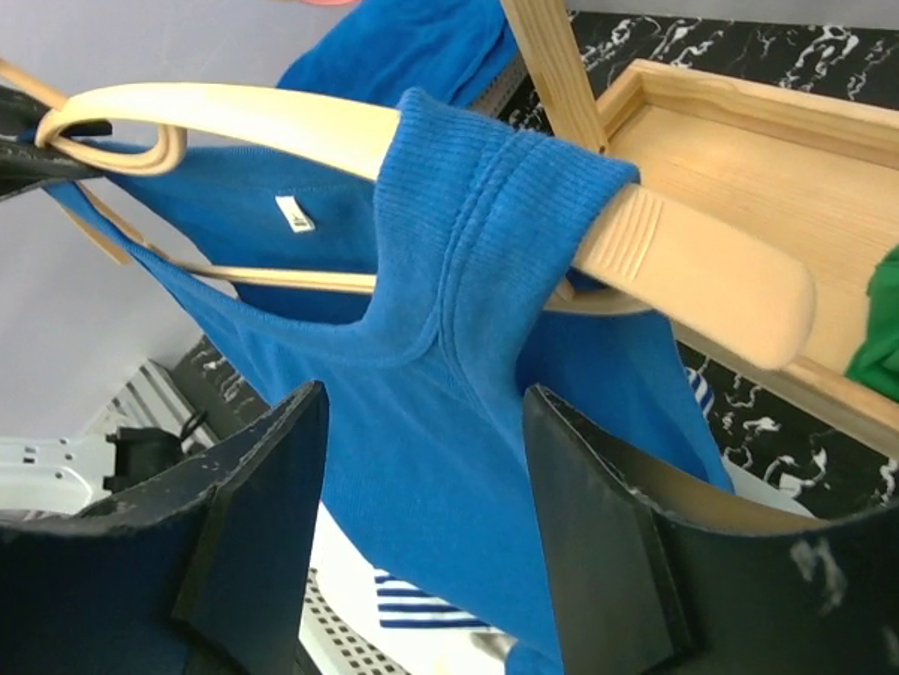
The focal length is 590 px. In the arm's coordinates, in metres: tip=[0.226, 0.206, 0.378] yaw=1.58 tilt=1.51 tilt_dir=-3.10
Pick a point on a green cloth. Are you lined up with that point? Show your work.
Green cloth: pixel (874, 367)
Spot straight below the gripper: (655, 613)
Gap right in the image ≈ 0.175 m
Gap up in the image ≈ 0.129 m
Image right, in the arm's axes = (cos(yaw), sin(yaw)) = (cos(1.58), sin(1.58)) = (-0.009, 1.000)
Image up, in the arm's axes = (-sin(yaw), cos(yaw)) = (-1.000, -0.009)
Move = gap right × image right + gap up × image up = 0.175 × (-0.009, 1.000) + 0.129 × (-1.000, -0.009) = (-0.131, 0.174) m
New position = tip + move = (0.226, 0.206) + (-0.131, 0.174) = (0.095, 0.380) m
Distance to move = √((-0.131)² + 0.174²) = 0.218 m
Lined up (within 0.02 m)? 0.218 ≥ 0.02, so no
